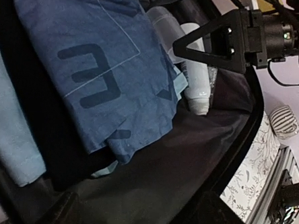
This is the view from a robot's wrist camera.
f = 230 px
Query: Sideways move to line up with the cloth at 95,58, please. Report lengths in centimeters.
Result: left 4.1 centimeters
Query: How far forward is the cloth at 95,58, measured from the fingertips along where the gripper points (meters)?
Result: 0.134 meters
